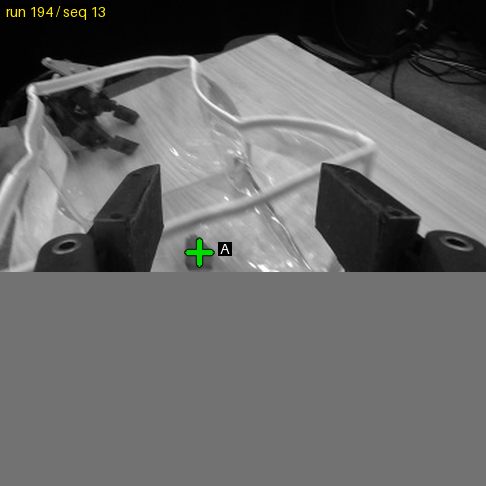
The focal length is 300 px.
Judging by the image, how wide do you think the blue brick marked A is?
3.0 cm
